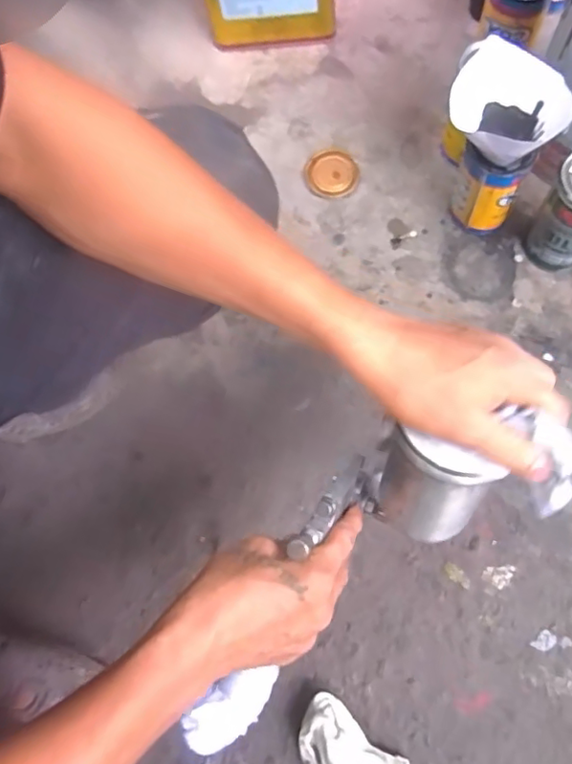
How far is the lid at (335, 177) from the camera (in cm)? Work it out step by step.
Edge pixels: (303, 174), (360, 174)
Physical span ≈ 7.1 cm
Span in the image = 360 − 303 = 57 px
Focal length ≈ 570 px
Distance from the camera = focal length × physical span / span in the image = 570 × 7.1 / 57 = 71.0 cm
